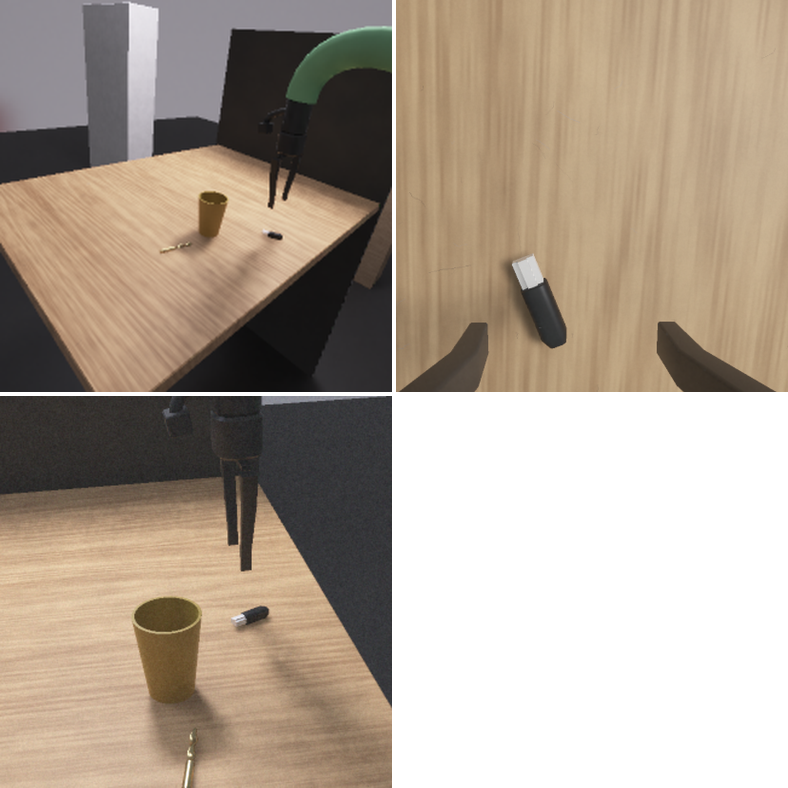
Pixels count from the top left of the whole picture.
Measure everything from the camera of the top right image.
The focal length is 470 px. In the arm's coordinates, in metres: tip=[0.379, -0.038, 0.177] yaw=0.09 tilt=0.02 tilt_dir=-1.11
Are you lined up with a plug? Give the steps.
Plug: pixel (541, 302)
Spot straight below the gripper: (561, 276)
Offset right in the image: about -0.011 m
Offset up in the image: about -0.010 m
Image right, in the arm's axes = (cos(yaw), sin(yaw)) = (cos(0.09), sin(0.09)) = (0.996, 0.090)
Image up, in the arm's axes = (-sin(yaw), cos(yaw)) = (-0.090, 0.996)
Move = offset right * image right + offset up * image up = -0.011 * (0.996, 0.090) + (-0.010) * (-0.090, 0.996) = (-0.010, -0.011) m
Goal = tip + move = (0.379, -0.038) + (-0.010, -0.011) = (0.369, -0.049) m
Distance to move = sqrt((-0.010)^2 + (-0.011)^2) = 0.015 m
Lined up (within 0.02 m)? 0.015 < 0.02, so yes
